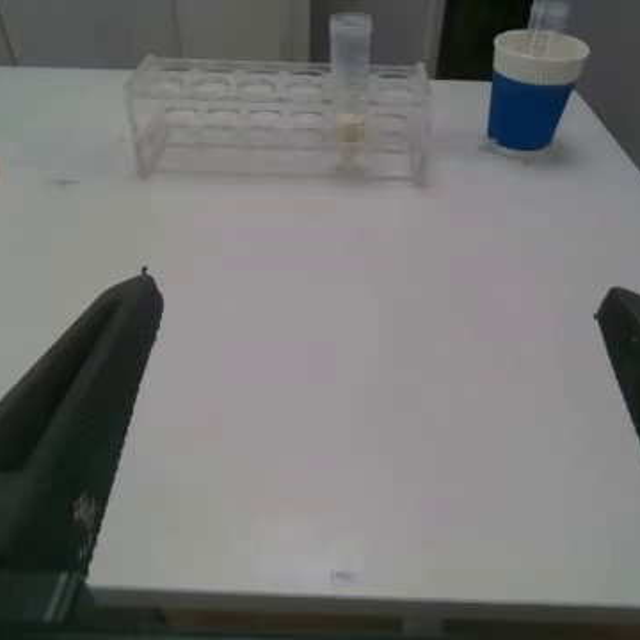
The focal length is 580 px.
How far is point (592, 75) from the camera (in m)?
1.471
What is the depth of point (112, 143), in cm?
52.4
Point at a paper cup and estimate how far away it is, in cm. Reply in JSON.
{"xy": [536, 79], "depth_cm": 47.1}
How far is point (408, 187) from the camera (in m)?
0.474
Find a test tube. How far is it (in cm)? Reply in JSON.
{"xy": [354, 68], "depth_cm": 44.0}
